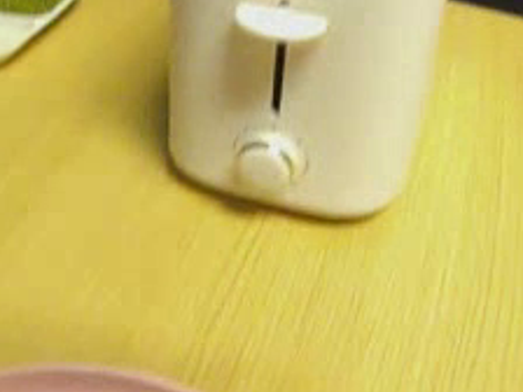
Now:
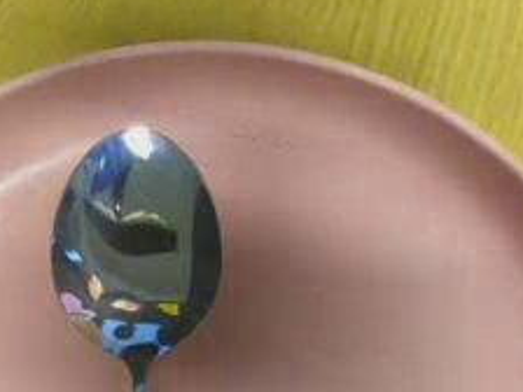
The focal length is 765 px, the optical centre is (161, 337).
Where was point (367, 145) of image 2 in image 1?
out of view
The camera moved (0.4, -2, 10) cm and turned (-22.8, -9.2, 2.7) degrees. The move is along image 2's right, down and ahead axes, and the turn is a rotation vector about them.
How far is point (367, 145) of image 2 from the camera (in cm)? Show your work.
Match in image 1: out of view, so can't triangulate
Depth ≈ 17.3 cm
